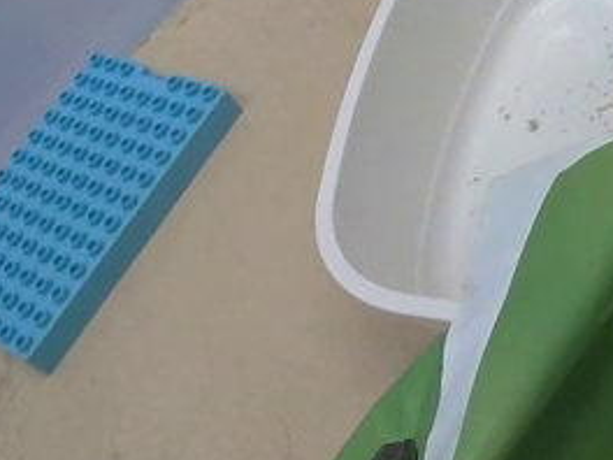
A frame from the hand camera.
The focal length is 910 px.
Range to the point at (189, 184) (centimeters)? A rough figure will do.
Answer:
56 cm, roughly.
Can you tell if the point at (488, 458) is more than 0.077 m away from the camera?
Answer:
Yes
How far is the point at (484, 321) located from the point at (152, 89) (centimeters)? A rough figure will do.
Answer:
I'd say 50 cm.
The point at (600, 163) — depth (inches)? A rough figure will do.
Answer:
I'd estimate 4 in.
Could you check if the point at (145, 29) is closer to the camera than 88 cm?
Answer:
Yes
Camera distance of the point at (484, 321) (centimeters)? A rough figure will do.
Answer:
11 cm.
